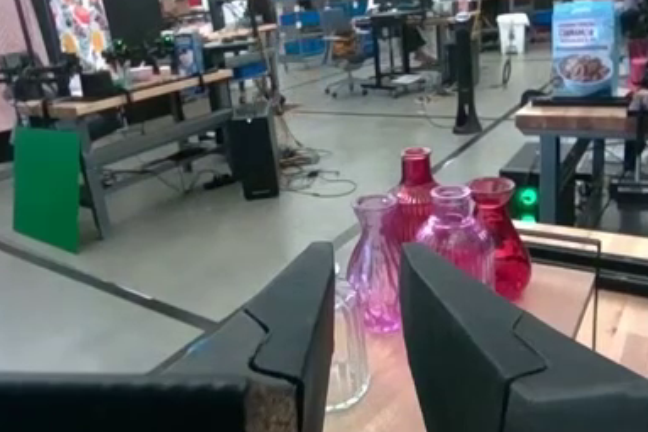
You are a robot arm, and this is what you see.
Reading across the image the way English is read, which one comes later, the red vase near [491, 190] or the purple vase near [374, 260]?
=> The red vase.
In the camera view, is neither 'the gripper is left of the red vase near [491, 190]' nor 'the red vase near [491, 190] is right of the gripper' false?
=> Yes.
